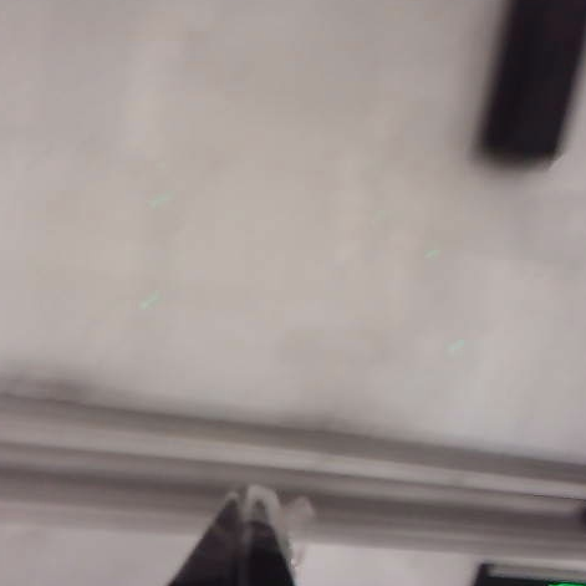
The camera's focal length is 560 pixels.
Q1. Which gripper side, left or right, should face the eraser for a sideways push, as the camera sees it?
A1. right

Q2. In a list sorted by increasing x-coordinate, would an object exactly at the image centre come before or after the eraser?
A2. before

